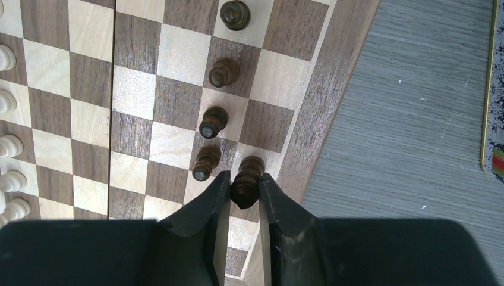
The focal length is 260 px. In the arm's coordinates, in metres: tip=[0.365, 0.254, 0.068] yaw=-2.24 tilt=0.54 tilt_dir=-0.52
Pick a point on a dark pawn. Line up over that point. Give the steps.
Dark pawn: at (208, 155)
Spot straight below the gripper: (247, 162)
Offset right in the picture ≈ -0.026 m
Offset up in the picture ≈ 0.004 m
Picture right, in the arm's axes = (cos(yaw), sin(yaw)) = (cos(-2.24), sin(-2.24)) = (-0.620, -0.784)
Picture up, in the arm's axes = (-sin(yaw), cos(yaw)) = (0.784, -0.620)
Move = offset right · picture right + offset up · picture up = -0.026 · (-0.620, -0.784) + 0.004 · (0.784, -0.620) = (0.019, 0.018) m
Target = tip + move = (0.365, 0.254) + (0.019, 0.018) = (0.384, 0.272) m
Length of the move = √(0.019² + 0.018²) = 0.026 m
Already lined up (within 0.02 m)? 0.026 ≥ 0.02, so no
